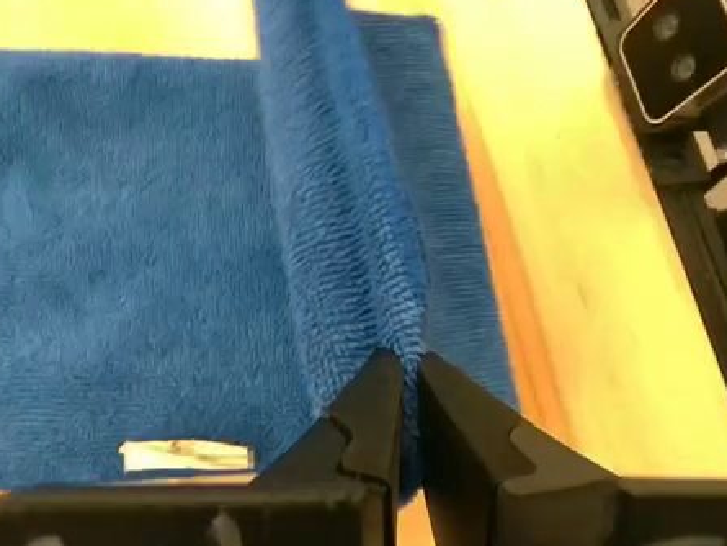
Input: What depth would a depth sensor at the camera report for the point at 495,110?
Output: Around 21.2 centimetres
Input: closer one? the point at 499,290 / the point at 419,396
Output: The point at 419,396
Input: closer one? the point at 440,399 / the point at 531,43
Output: The point at 440,399
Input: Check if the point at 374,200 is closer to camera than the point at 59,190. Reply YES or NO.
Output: YES
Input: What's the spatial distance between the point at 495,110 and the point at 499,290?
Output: Around 7.5 centimetres
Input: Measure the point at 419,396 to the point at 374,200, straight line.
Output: Around 4.4 centimetres
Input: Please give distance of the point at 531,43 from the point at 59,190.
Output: Around 19.4 centimetres
